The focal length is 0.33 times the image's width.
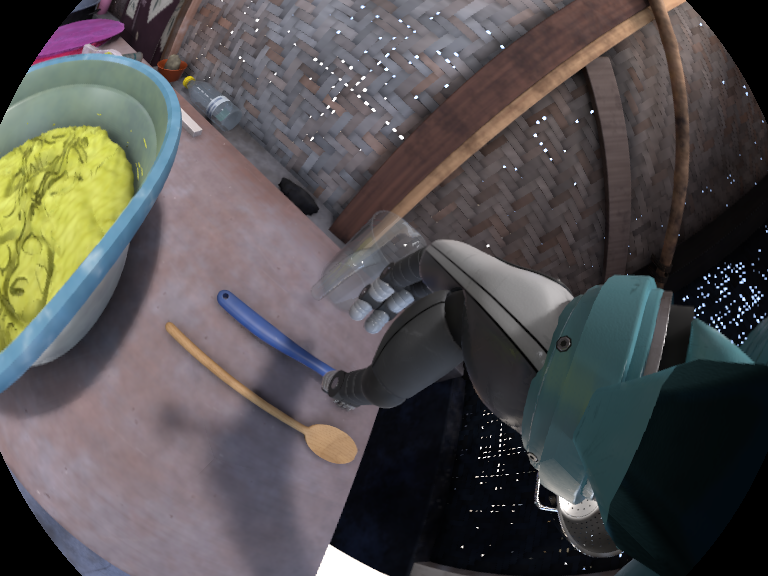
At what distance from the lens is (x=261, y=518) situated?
0.591 feet

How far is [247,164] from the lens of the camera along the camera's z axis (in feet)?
1.285

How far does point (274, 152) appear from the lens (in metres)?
0.489

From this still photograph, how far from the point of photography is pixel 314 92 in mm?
379

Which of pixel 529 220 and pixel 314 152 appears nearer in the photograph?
pixel 529 220

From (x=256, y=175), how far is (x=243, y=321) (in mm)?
289

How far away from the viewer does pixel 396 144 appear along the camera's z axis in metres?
0.417

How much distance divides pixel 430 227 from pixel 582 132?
1.224ft

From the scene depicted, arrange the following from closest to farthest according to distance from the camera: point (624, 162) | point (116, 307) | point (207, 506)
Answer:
point (207, 506) → point (116, 307) → point (624, 162)

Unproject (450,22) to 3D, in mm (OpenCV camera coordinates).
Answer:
(111, -444, 240)

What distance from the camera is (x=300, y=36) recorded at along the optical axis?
0.974ft

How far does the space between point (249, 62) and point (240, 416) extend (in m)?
0.677

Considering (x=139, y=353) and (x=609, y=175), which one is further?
(x=609, y=175)

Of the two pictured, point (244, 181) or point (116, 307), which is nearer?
point (116, 307)

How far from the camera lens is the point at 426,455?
1.759 ft

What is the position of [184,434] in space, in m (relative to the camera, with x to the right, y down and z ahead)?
(-0.215, 0.158, 0.177)

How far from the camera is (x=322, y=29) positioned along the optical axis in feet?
0.931

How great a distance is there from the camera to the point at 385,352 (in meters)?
0.094

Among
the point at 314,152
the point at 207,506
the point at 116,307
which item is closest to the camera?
the point at 207,506

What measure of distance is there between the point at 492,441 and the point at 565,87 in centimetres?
76.2

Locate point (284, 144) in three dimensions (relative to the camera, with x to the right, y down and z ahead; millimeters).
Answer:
(-223, -322, 470)

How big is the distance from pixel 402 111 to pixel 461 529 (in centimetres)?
86.8

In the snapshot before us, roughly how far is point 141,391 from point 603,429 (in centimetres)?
33.0
